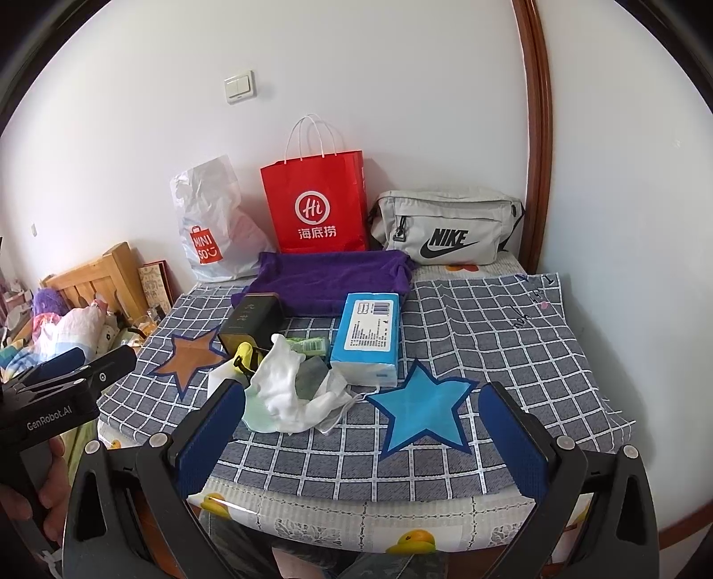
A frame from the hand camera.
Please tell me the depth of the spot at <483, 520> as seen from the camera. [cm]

21.3cm

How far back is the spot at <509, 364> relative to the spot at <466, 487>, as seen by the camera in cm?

13.9cm

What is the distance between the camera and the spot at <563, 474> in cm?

4.9cm

